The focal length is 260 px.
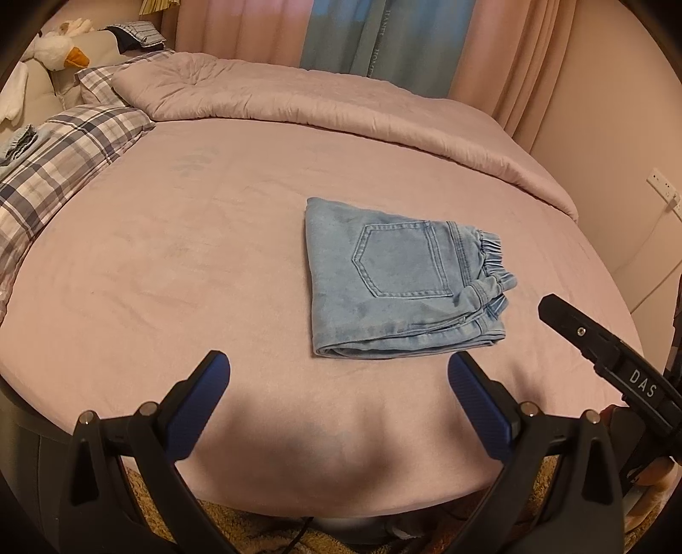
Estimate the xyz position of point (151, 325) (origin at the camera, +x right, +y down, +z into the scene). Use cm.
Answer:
(-16.8, 3.8, 18.9)

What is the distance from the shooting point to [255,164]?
0.40 metres

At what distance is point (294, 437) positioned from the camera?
162 millimetres

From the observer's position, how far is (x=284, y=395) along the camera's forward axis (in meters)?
0.18

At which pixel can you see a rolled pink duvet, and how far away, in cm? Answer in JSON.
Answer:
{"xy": [341, 111], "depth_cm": 54.5}

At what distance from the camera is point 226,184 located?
34.6 centimetres

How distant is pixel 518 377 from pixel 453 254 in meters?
0.16

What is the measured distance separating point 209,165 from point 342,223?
11.37 inches

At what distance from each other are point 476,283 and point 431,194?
278 millimetres

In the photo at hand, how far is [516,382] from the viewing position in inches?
8.86

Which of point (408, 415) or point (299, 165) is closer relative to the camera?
point (408, 415)

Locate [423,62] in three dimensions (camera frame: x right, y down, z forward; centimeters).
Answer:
(42.9, -113.0, 95.0)

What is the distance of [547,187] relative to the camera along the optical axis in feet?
2.00

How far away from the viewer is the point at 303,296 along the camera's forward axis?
246 millimetres

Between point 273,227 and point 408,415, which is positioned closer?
point 408,415

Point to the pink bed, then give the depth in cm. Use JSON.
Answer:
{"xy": [170, 264], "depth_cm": 23.7}

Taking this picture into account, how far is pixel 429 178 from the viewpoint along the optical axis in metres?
0.50

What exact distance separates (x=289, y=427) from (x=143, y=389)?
120 millimetres

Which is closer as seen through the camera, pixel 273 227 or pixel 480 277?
pixel 480 277

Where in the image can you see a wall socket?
(663, 189)
